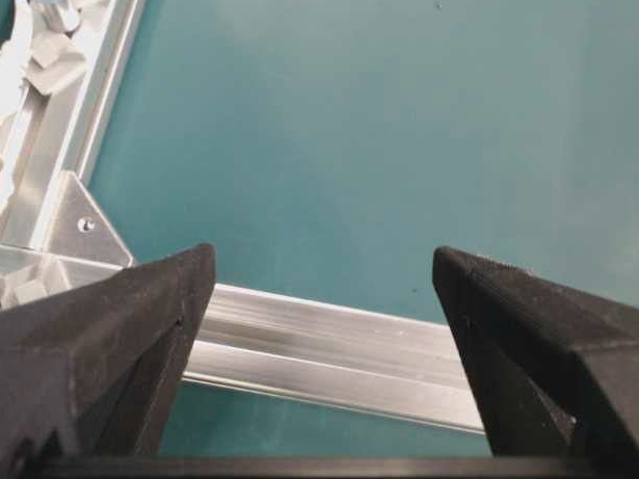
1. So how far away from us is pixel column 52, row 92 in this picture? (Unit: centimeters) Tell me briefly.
Close to 22.0 cm.
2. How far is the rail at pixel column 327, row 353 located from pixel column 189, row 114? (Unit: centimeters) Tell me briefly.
approx 11.0 cm
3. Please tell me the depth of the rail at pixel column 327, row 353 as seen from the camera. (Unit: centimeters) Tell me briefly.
I'd say 20.9 cm.
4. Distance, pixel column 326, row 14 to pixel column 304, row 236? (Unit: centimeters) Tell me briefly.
I get 9.7 cm.
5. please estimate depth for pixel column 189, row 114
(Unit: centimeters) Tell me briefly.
About 25.6 cm.
